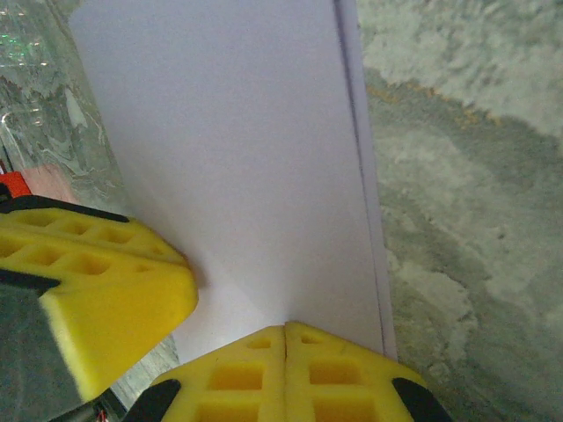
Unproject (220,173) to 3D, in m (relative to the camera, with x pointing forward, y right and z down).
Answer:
(0.091, -0.016, -0.010)

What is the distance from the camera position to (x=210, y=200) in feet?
0.32

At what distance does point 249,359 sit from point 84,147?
0.14 metres

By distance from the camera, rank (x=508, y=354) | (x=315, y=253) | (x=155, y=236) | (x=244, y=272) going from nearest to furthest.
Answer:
(x=508, y=354)
(x=315, y=253)
(x=244, y=272)
(x=155, y=236)

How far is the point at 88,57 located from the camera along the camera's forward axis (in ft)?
0.41

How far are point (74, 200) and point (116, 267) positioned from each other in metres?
0.14

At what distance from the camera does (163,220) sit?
0.13 m

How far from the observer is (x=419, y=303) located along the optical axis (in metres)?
0.06

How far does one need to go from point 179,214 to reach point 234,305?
0.04 m

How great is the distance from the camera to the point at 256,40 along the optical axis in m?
0.07

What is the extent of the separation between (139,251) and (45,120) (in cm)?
14.1

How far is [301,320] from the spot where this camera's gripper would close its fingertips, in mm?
10

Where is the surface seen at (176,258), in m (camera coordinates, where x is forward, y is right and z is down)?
(0.111, -0.034, 0.015)

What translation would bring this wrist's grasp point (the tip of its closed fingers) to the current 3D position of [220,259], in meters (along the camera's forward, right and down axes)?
(0.013, -0.020, -0.020)

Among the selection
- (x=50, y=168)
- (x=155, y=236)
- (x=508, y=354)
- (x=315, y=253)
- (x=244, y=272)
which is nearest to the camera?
(x=508, y=354)

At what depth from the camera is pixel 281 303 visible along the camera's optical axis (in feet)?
0.30

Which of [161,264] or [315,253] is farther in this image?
[161,264]

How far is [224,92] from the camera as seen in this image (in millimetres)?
79

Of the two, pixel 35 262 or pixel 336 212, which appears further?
pixel 35 262

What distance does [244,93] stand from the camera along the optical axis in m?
0.07

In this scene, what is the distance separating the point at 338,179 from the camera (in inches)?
2.56

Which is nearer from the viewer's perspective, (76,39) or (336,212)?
(336,212)

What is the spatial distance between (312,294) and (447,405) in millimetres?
34

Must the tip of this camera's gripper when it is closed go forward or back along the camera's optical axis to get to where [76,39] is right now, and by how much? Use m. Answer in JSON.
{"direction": "forward", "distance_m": 0.033}

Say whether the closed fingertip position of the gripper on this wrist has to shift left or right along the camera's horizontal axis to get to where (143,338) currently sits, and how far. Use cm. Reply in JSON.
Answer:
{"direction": "left", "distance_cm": 4.1}

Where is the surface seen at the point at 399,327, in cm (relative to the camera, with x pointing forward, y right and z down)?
(6.7, 2.3, 2.3)

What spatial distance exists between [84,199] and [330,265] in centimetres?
17.0
